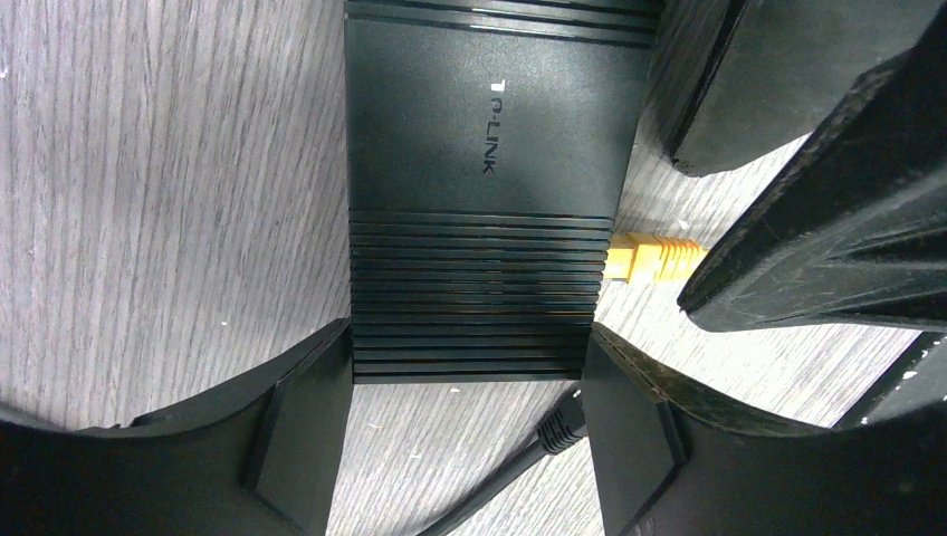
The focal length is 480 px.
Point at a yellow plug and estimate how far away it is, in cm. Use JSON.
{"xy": [649, 257], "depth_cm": 13.8}
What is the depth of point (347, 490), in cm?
8.0
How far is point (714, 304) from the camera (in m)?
0.102
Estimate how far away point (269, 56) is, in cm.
11.5
